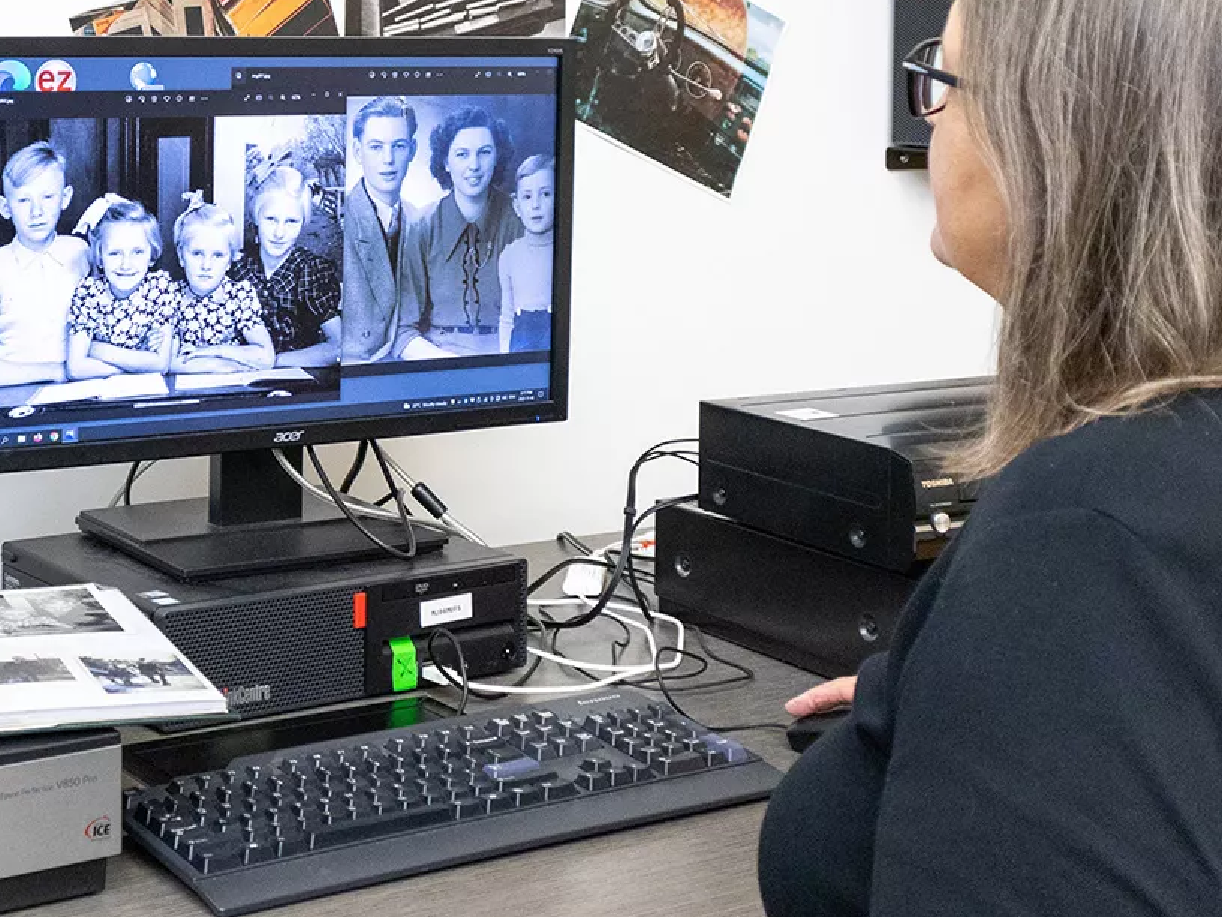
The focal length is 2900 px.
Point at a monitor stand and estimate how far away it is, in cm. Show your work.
Location: (246, 526)
Endpoints: (77, 523), (447, 538)
Size in pixels = sqrt((447 - 77)**2 + (538 - 523)**2) = 370 px
True size ~ 28.3 cm
Distance from the camera = focal length * true size / size in pixels = 2900 * 28.3 / 370 = 221.8 cm
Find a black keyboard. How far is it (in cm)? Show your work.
Location: (436, 794)
Endpoints: (141, 844), (757, 755)
Size in pixels = sqrt((757 - 141)**2 + (844 - 755)**2) = 622 px
True size ~ 41.6 cm
Distance from the camera = focal length * true size / size in pixels = 2900 * 41.6 / 622 = 194.0 cm
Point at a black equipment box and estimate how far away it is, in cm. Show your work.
Location: (309, 616)
Endpoints: (3, 577), (521, 631)
Size in pixels = sqrt((521 - 3)**2 + (631 - 577)**2) = 521 px
True size ~ 38.3 cm
Distance from the camera = focal length * true size / size in pixels = 2900 * 38.3 / 521 = 213.2 cm
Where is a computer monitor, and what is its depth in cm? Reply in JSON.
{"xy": [255, 261], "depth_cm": 217.2}
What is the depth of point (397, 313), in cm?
224.5
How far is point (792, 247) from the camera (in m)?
2.766
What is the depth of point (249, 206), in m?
2.164
